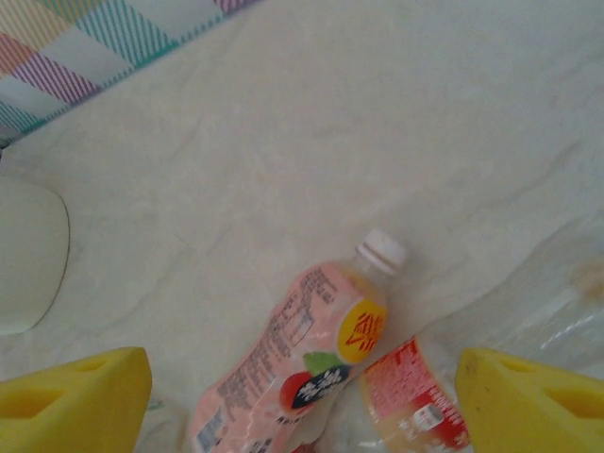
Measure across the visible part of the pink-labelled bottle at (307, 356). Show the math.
Actual size ≈ 6.4 cm
Edges: (267, 324), (343, 385)
Size in pixels = √((343 − 267)² + (385 − 324)²) = 97 px
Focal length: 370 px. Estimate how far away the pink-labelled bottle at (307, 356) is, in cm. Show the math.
Depth = focal length × actual size / size in pixels = 370 × 6.4 / 97 = 24.4 cm
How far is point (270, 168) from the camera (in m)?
0.353
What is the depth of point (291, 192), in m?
0.334
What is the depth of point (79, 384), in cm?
7.0
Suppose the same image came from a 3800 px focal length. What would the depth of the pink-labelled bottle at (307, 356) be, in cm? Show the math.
Depth = focal length × actual size / size in pixels = 3800 × 6.4 / 97 = 250.7 cm
